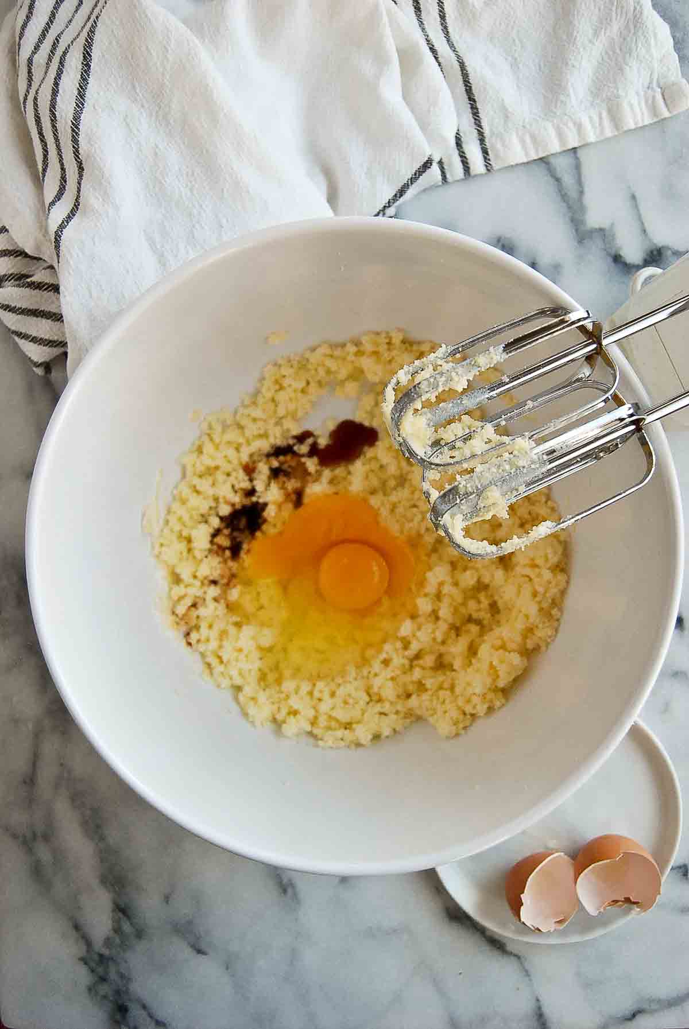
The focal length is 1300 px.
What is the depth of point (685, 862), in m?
0.651
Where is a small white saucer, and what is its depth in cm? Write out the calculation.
Pixel: (571, 826)
Edge pixels: (472, 917), (673, 771)
Span in pixels = √((673 - 472)² + (917 - 771)²) = 248 px
Real span ≈ 12.3 cm
Distance from the camera = focal length · real span / span in pixels = 1300 · 12.3 / 248 = 64.5 cm
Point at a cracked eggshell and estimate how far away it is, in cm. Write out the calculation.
Pixel: (616, 874)
Edge pixels: (575, 865), (660, 886)
Span in pixels = √((660 - 575)² + (886 - 865)²) = 88 px
Real span ≈ 4.2 cm
Distance from the camera = focal length · real span / span in pixels = 1300 · 4.2 / 88 = 62.0 cm
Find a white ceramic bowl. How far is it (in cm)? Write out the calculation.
Pixel: (166, 676)
Edge pixels: (140, 301), (506, 835)
Span in pixels = √((506 - 140)² + (835 - 301)²) = 647 px
Real span ≈ 29.2 cm
Distance from the camera = focal length · real span / span in pixels = 1300 · 29.2 / 647 = 58.7 cm
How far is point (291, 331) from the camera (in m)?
0.629
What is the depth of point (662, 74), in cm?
63.8
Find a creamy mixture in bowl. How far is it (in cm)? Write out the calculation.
Pixel: (346, 566)
Edge pixels: (204, 421), (488, 711)
Span in pixels = √((488 - 204)² + (711 - 421)²) = 406 px
Real span ≈ 20.0 cm
Distance from the camera = focal length · real span / span in pixels = 1300 · 20.0 / 406 = 64.0 cm
